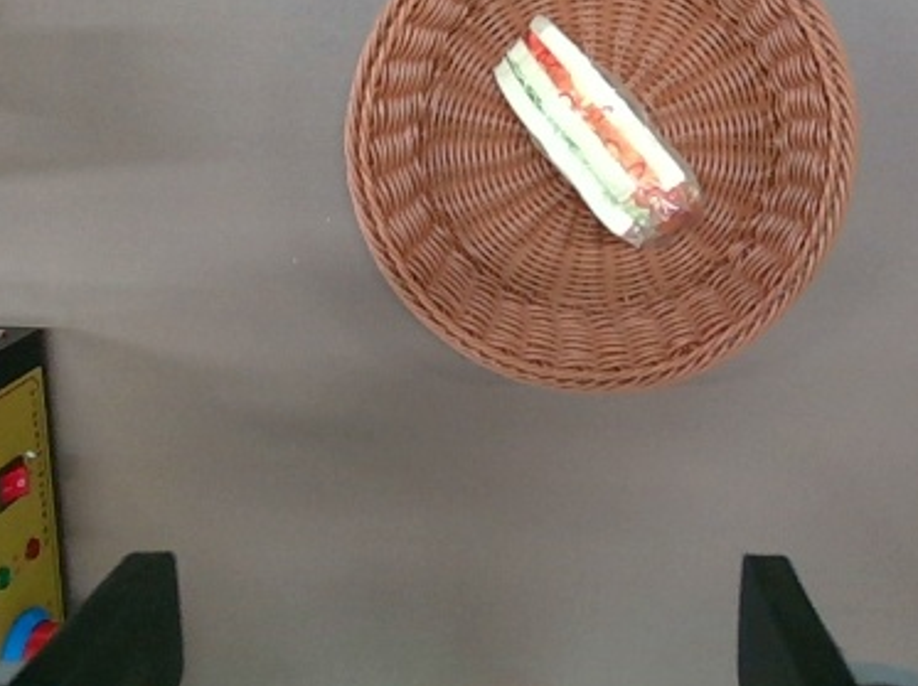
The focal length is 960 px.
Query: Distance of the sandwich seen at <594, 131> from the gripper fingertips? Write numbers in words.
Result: Thirty-six centimetres.
